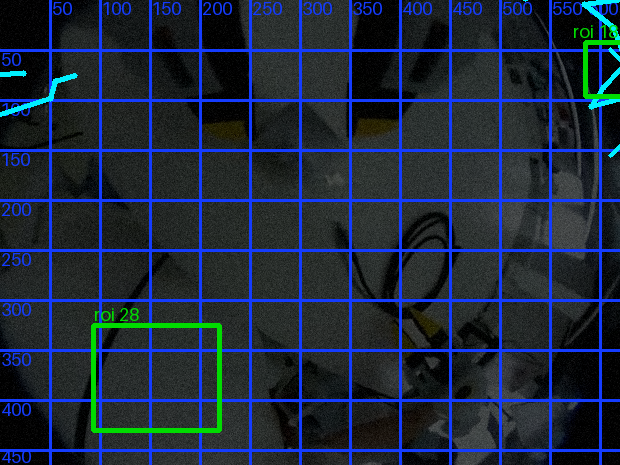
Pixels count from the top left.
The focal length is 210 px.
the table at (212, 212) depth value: 13.3 cm
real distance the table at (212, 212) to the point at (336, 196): 9.7 cm
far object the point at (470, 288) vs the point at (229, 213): the point at (470, 288)
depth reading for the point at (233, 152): 12.7 cm
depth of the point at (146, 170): 10.6 cm
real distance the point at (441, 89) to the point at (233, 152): 27.3 cm
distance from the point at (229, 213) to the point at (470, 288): 50.7 cm
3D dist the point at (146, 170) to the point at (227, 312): 14.2 cm
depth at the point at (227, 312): 17.3 cm
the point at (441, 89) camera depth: 17.5 cm
